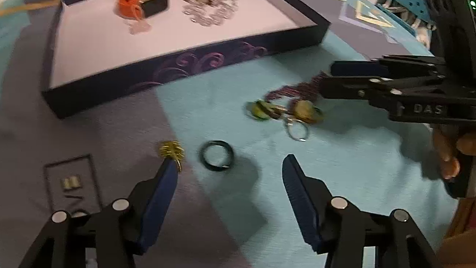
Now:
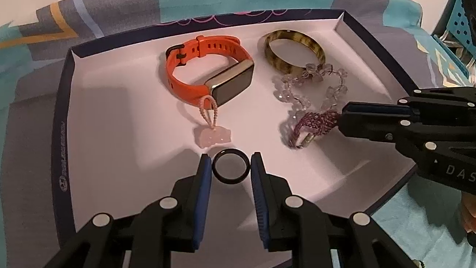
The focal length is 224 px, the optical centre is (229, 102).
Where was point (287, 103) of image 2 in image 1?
[190, 14]
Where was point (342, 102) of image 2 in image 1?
[234, 14]
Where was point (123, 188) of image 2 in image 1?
[85, 55]
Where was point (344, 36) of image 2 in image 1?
out of view
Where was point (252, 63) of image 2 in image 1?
out of view
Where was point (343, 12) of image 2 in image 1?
out of view
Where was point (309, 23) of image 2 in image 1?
out of view
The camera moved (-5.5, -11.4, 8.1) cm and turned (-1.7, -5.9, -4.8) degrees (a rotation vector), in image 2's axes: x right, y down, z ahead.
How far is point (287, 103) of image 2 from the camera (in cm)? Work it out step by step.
Match in image 1: (190, 14)
Lens distortion: too large to triangulate
Estimated depth ≈ 16.9 cm
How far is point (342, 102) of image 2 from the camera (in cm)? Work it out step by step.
Match in image 1: (234, 14)
Lens distortion: too large to triangulate
Estimated depth ≈ 17.6 cm
